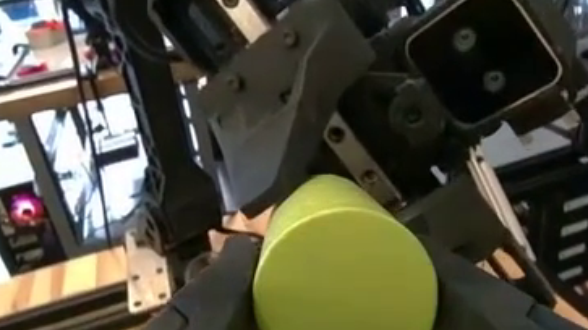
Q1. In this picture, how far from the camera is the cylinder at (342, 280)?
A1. 8 cm.

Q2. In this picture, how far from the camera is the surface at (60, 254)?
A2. 198 cm.

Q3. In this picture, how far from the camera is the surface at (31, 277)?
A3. 74 cm.

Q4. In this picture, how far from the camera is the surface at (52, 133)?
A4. 195 cm.

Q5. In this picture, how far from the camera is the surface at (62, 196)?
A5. 183 cm.

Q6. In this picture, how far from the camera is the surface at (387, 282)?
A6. 8 cm.

